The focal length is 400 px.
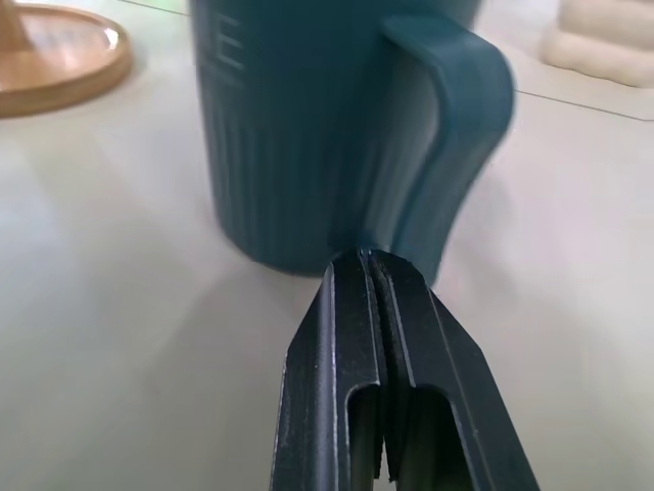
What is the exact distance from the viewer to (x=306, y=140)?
4.03 inches

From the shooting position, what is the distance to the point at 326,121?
0.320ft

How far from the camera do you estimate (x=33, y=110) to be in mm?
199

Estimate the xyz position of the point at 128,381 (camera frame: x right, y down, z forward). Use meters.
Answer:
(-0.054, 0.038, 0.113)

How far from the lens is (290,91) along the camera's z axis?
0.307 ft

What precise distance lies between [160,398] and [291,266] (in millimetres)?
56

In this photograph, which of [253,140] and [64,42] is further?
[64,42]

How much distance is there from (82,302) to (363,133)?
0.104m

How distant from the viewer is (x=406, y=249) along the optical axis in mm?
94

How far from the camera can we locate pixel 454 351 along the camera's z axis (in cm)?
6.1

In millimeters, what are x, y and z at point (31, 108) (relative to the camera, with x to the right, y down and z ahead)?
(-144, -68, 198)

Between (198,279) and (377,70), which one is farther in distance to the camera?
(198,279)

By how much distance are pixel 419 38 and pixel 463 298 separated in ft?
0.304

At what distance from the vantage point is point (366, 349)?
0.199 ft

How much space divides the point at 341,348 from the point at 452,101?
4.9 centimetres

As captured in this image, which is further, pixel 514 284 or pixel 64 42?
pixel 64 42

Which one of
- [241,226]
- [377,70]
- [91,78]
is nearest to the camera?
[377,70]

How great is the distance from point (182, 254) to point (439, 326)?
11.1 cm

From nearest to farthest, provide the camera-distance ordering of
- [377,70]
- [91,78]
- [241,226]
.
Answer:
[377,70] < [241,226] < [91,78]

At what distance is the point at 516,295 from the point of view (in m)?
0.144

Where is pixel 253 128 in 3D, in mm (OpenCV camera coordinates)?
(-18, -30, 105)

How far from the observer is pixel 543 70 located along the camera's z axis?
12.72 inches
